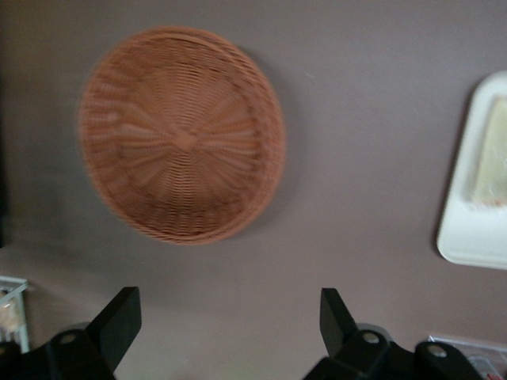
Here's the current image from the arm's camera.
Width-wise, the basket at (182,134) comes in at 288 mm.
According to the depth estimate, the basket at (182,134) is 452 mm from the camera.
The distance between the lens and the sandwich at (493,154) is 415 mm.
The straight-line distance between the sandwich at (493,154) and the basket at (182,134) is 433 mm.
